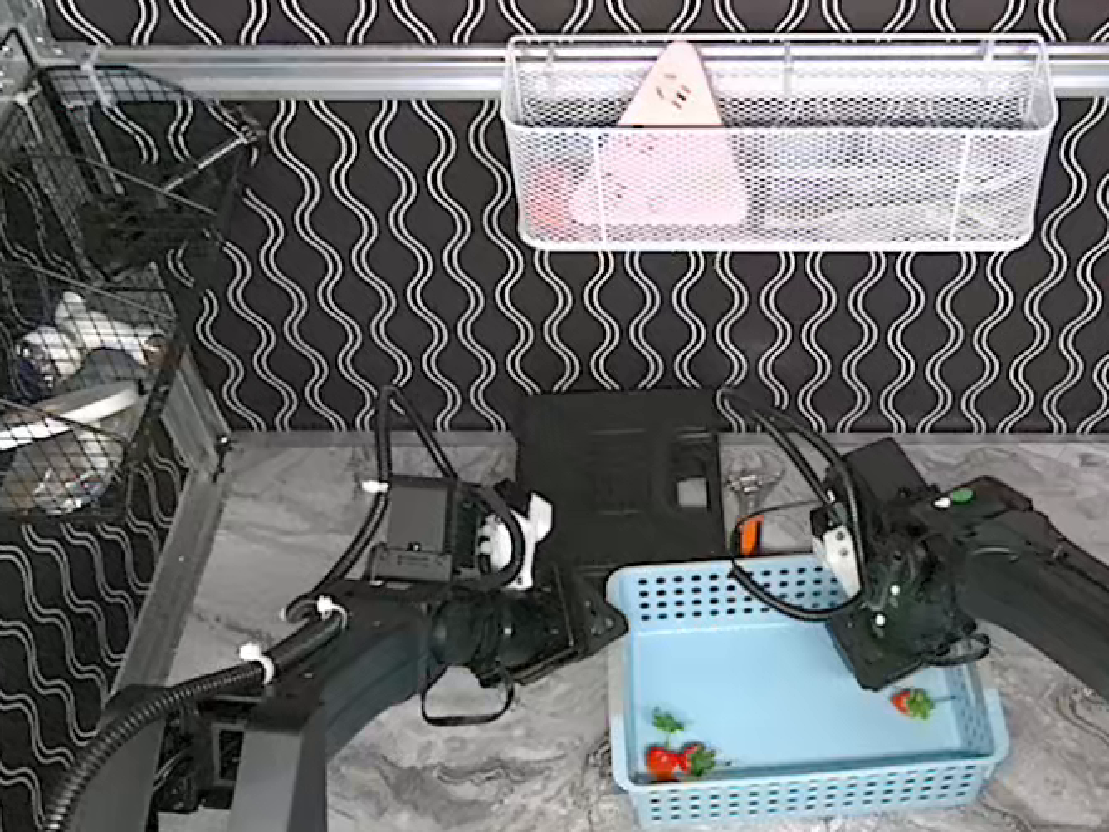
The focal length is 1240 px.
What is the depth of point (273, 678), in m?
0.576
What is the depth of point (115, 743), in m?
0.492
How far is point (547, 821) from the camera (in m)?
0.972
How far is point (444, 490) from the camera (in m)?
0.804
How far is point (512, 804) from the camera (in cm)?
98.1
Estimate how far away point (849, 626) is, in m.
0.926
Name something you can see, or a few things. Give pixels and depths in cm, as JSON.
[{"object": "white items in mesh basket", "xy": [77, 379], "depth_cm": 86.6}, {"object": "black wire mesh basket", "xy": [22, 361], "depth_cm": 85.1}]
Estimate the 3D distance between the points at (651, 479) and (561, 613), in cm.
28.0
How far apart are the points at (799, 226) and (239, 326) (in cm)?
56.6
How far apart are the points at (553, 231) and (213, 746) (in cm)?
50.6
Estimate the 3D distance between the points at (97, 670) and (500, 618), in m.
0.450
